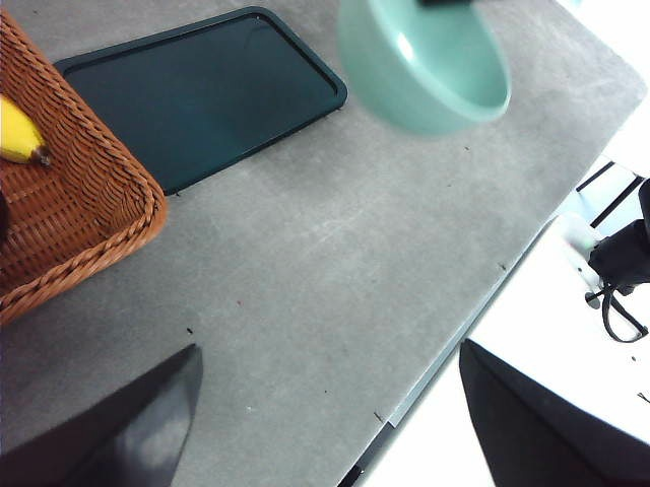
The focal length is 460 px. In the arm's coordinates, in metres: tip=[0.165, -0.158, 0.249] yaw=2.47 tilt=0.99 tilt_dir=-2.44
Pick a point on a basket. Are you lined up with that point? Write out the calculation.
Basket: pixel (82, 212)
Spot straight below the gripper: (237, 480)
Gap right in the image ~ -0.139 m
Gap up in the image ~ 0.175 m
Image right, in the arm's axes = (cos(yaw), sin(yaw)) = (cos(2.47), sin(2.47)) = (-0.783, 0.622)
Image up, in the arm's axes = (-sin(yaw), cos(yaw)) = (-0.622, -0.783)
Move = gap right * image right + gap up * image up = -0.139 * (-0.783, 0.622) + 0.175 * (-0.622, -0.783) = (0.000, -0.223) m
Goal = tip + move = (0.165, -0.158) + (0.000, -0.223) = (0.165, -0.381) m
Length of the move = sqrt(0.000**2 + (-0.223)**2) = 0.223 m
Lined up (within 0.02 m)? 0.223 >= 0.02, so no
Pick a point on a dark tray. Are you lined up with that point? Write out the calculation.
Dark tray: pixel (197, 95)
Spot straight below the gripper: (237, 480)
Gap right in the image ~ -0.079 m
Gap up in the image ~ 0.333 m
Image right, in the arm's axes = (cos(yaw), sin(yaw)) = (cos(2.47), sin(2.47)) = (-0.783, 0.622)
Image up, in the arm's axes = (-sin(yaw), cos(yaw)) = (-0.622, -0.783)
Move = gap right * image right + gap up * image up = -0.079 * (-0.783, 0.622) + 0.333 * (-0.622, -0.783) = (-0.145, -0.310) m
Goal = tip + move = (0.165, -0.158) + (-0.145, -0.310) = (0.020, -0.468) m
Length of the move = sqrt((-0.145)**2 + (-0.310)**2) = 0.342 m
Lined up (within 0.02 m)? 0.342 >= 0.02, so no
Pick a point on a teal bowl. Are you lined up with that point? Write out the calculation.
Teal bowl: pixel (430, 43)
Spot straight below the gripper: (237, 480)
Gap right in the image ~ 0.106 m
Gap up in the image ~ 0.308 m
Image right, in the arm's axes = (cos(yaw), sin(yaw)) = (cos(2.47), sin(2.47)) = (-0.783, 0.622)
Image up, in the arm's axes = (-sin(yaw), cos(yaw)) = (-0.622, -0.783)
Move = gap right * image right + gap up * image up = 0.106 * (-0.783, 0.622) + 0.308 * (-0.622, -0.783) = (-0.275, -0.175) m
Goal = tip + move = (0.165, -0.158) + (-0.275, -0.175) = (-0.110, -0.333) m
Length of the move = sqrt((-0.275)**2 + (-0.175)**2) = 0.326 m
Lined up (within 0.02 m)? 0.326 >= 0.02, so no
